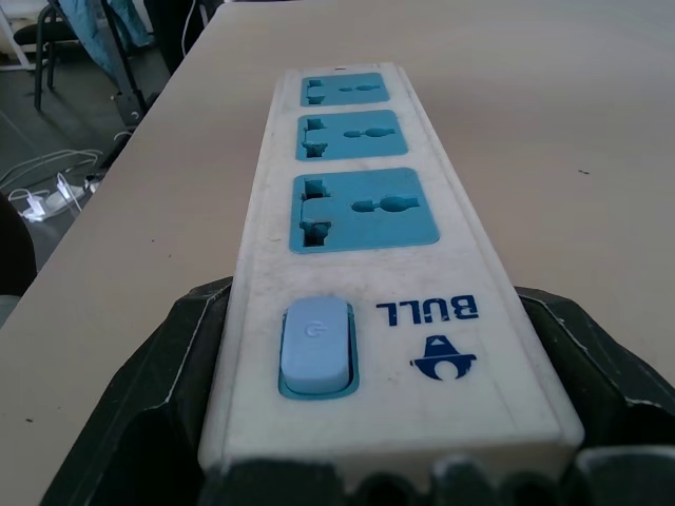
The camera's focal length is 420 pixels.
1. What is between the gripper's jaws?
The near end of a white power strip is between the black jaws.
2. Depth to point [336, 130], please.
approx. 131mm
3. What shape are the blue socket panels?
Rectangular
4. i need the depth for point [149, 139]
approx. 238mm
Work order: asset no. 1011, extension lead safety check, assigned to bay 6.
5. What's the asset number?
Asset no. 1011
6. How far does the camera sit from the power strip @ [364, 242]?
approx. 89mm
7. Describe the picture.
A white power strip with blue sockets and a blue switch lies on a beige table between black gripper jaws, with cables on the floor to the left.
